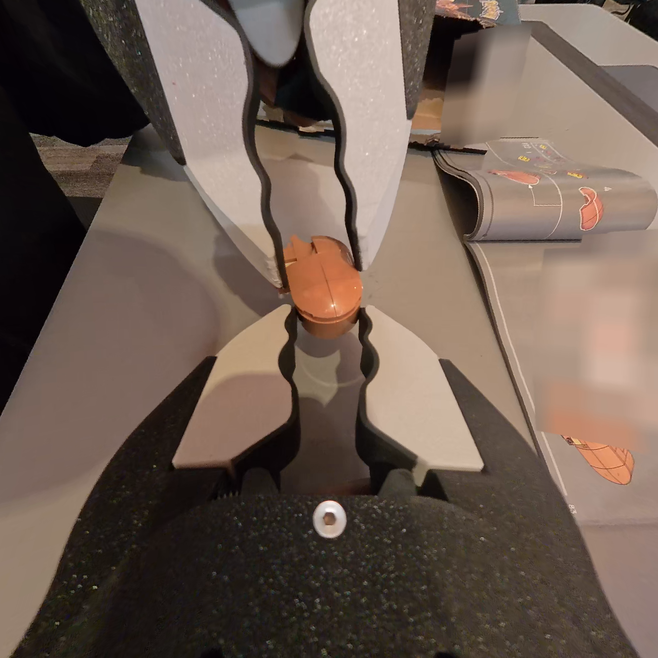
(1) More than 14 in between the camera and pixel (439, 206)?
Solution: No
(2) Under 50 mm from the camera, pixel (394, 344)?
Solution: No
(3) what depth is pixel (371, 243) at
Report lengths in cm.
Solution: Around 11 cm
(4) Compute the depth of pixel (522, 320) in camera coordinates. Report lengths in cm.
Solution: Around 19 cm
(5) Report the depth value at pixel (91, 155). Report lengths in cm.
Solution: Around 157 cm
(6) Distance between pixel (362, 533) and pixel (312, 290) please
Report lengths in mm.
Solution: Around 89 mm
